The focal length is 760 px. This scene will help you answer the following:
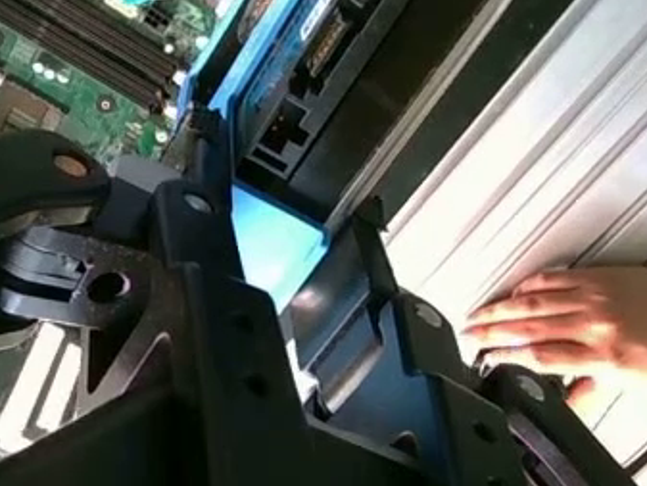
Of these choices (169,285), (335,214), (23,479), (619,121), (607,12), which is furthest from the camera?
(619,121)

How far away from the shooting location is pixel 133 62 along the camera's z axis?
43.3 centimetres

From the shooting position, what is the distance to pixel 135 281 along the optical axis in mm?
110

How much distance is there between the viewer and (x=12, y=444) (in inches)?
16.60

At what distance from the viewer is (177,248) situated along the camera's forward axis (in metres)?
0.102

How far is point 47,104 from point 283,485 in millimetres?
424

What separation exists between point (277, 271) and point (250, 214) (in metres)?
0.013

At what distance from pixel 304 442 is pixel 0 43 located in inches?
16.61

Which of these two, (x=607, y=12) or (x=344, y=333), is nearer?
(x=344, y=333)

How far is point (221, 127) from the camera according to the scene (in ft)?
0.498

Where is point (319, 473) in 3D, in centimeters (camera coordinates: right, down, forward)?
(0.0, 2.2, 7.4)

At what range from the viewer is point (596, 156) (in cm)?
50.1

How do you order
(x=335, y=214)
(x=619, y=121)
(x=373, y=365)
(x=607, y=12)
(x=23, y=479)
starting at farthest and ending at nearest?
(x=619, y=121)
(x=607, y=12)
(x=335, y=214)
(x=373, y=365)
(x=23, y=479)

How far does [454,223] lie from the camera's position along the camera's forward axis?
520 millimetres

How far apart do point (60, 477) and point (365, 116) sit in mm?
93

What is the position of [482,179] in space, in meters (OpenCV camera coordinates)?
(0.101, -0.041, 0.505)

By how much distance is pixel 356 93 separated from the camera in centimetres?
14.0

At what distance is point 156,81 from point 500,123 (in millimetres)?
213

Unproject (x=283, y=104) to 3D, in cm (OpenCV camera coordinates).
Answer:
(-0.8, -2.5, 14.0)

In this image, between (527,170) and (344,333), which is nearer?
(344,333)

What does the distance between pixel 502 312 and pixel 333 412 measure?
0.421 meters

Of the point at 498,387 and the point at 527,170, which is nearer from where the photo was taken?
the point at 498,387

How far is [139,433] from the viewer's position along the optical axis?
7.6 centimetres
